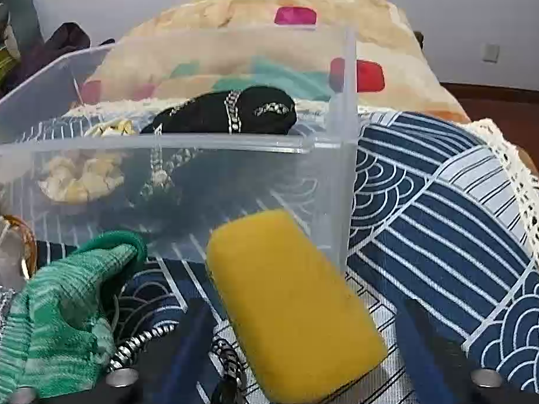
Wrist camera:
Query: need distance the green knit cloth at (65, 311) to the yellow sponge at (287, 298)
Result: Around 74 millimeters.
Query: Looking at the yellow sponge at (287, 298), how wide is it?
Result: Around 38 millimeters.
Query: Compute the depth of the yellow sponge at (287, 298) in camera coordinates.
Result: Around 106 millimeters.
